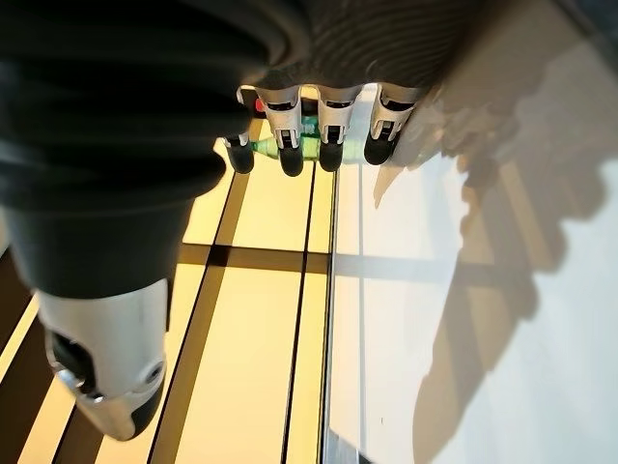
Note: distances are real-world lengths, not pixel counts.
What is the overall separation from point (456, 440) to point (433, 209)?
0.06 meters

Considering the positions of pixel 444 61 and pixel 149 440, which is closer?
pixel 444 61

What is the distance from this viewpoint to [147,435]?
46.8 centimetres

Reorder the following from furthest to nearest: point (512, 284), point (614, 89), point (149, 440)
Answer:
point (149, 440)
point (512, 284)
point (614, 89)

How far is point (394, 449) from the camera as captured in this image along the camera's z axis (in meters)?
0.14

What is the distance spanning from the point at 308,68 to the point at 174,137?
0.142ft

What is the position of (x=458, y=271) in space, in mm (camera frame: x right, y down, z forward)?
(41, 6, 77)

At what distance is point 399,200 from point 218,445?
48.8 cm

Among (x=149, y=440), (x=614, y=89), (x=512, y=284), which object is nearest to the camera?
(x=614, y=89)

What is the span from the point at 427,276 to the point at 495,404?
39 millimetres

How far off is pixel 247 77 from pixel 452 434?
0.10m

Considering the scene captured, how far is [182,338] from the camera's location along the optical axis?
534 millimetres

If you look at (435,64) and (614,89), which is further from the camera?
(435,64)

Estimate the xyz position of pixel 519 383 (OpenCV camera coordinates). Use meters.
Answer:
(0.045, 0.028, 0.062)

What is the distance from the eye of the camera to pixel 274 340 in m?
0.54

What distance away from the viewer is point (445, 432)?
9.0 centimetres

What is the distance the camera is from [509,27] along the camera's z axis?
0.175ft

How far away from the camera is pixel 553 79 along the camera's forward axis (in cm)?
4.4

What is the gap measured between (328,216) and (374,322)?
0.50 meters

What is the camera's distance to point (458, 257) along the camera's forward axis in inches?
3.01

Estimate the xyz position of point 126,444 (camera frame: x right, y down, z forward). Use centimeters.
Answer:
(-25.5, 29.8, 46.2)

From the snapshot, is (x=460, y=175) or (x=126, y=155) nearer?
(x=126, y=155)

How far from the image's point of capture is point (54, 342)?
57 millimetres
